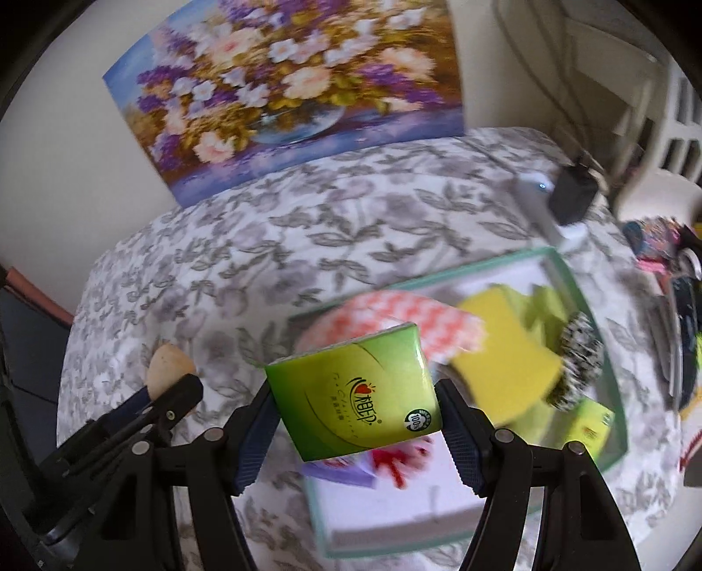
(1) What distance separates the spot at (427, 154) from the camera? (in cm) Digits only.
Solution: 36.4
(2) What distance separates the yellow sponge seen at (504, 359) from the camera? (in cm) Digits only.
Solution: 16.8
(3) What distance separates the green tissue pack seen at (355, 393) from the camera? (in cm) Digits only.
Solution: 10.0
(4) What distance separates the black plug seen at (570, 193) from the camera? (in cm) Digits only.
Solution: 19.5
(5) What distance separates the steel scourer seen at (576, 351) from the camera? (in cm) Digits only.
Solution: 15.7
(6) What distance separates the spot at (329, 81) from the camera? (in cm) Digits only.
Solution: 30.1
